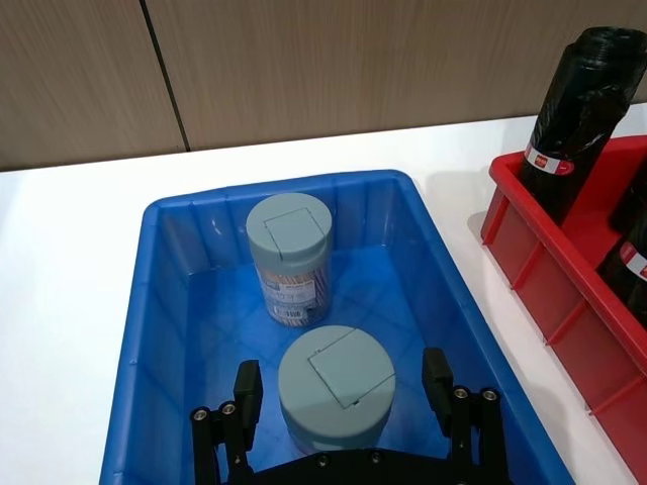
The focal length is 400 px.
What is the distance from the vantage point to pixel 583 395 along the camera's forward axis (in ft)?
0.786

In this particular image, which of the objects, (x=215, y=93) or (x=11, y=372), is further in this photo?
(x=215, y=93)

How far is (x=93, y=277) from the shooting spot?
1.018 ft

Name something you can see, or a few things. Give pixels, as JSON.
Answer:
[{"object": "blue box", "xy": [284, 186]}]

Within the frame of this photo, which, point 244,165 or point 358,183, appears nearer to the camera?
point 358,183

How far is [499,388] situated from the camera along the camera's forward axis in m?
0.173

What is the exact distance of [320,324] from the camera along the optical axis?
0.270 meters

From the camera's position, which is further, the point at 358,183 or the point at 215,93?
the point at 215,93

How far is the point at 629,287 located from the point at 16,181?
0.500 metres

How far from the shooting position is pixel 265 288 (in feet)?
0.799

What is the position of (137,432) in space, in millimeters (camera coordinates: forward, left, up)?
(166, 79, -82)

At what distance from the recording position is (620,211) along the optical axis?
0.329 metres

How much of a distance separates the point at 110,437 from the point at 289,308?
118 millimetres

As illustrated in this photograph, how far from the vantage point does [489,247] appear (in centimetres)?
32.2

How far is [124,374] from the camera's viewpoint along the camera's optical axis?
17.5cm

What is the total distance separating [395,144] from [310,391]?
0.327 metres

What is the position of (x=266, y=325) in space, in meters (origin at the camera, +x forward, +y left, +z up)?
(0.271, 0.040, -0.060)

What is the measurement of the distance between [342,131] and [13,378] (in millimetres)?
358
